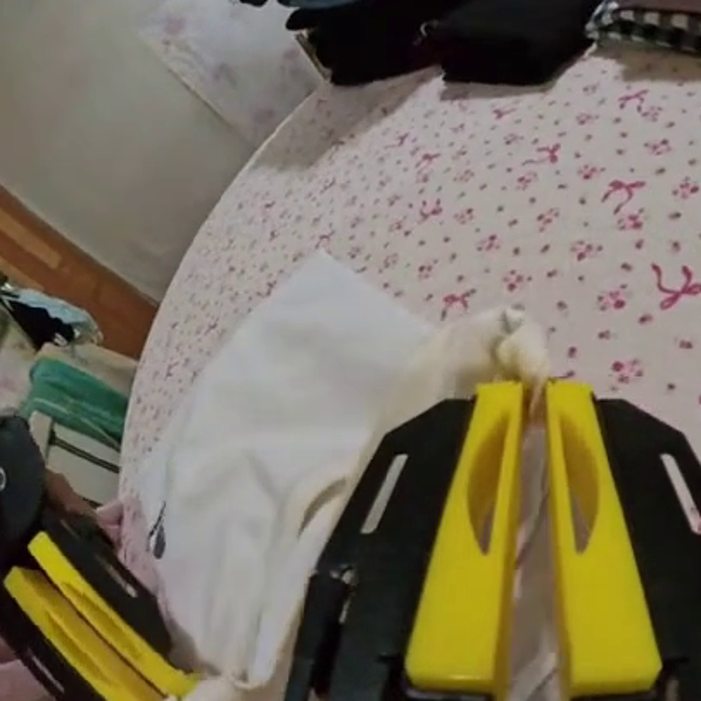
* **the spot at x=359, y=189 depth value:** 616 mm
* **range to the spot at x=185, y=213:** 2624 mm
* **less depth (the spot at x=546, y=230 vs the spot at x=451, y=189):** the spot at x=546, y=230
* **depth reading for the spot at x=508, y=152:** 438 mm
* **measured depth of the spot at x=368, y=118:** 763 mm
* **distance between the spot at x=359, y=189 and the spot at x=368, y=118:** 227 mm
